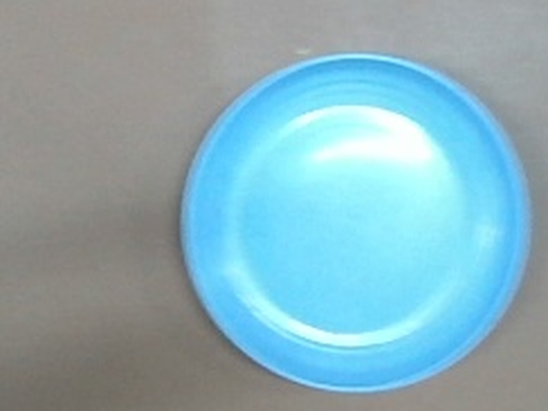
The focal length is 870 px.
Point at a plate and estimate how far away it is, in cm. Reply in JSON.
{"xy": [358, 205], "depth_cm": 52.2}
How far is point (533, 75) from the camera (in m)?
0.52
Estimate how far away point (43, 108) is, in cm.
53.2
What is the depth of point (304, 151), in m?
0.52
